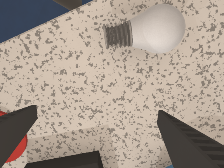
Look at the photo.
(1) Give me the depth of the bulb at pixel column 149, row 30. (Unit: inches) Tell me briefly.
Solution: Somewhere near 5.2 inches.
(2) In this picture, how far from the camera is the spot at column 175, row 13 (inches)? Answer in a sentence.
Solution: It's roughly 5.0 inches from the lens.
(3) So how far away from us is the spot at column 109, row 130 in this picture (inches)? Tell me briefly.
Solution: Roughly 8.3 inches from the viewpoint.
